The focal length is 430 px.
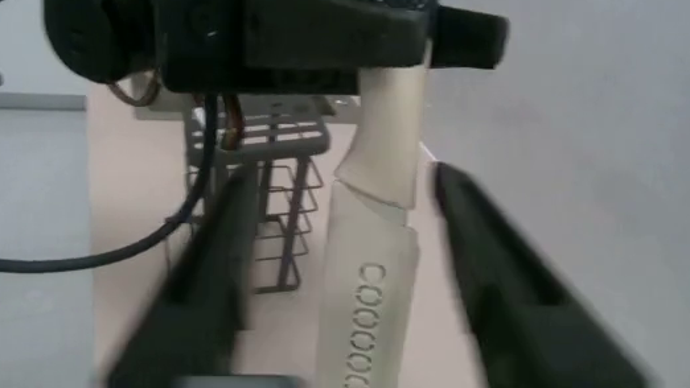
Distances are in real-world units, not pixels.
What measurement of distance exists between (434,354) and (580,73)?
42.6cm

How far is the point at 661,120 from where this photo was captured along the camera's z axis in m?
0.528

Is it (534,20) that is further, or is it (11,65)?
(11,65)

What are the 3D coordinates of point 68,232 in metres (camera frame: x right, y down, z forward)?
(-0.941, 0.133, 1.405)

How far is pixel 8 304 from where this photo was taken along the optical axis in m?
1.188

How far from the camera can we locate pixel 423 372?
1.683 feet

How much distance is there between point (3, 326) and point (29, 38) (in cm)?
107.6

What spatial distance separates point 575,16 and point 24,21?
180.0 centimetres

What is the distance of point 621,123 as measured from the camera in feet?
1.851

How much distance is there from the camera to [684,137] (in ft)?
1.674

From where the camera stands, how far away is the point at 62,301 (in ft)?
4.031

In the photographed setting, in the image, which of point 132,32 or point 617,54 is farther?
point 617,54

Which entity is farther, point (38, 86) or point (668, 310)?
point (38, 86)

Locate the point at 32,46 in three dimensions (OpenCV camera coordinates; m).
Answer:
(-1.207, -0.570, 1.569)

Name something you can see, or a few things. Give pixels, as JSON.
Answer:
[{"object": "utensil", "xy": [357, 293]}]

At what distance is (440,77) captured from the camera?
2.738 ft

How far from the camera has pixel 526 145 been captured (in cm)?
68.5

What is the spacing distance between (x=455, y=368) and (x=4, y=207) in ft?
5.241
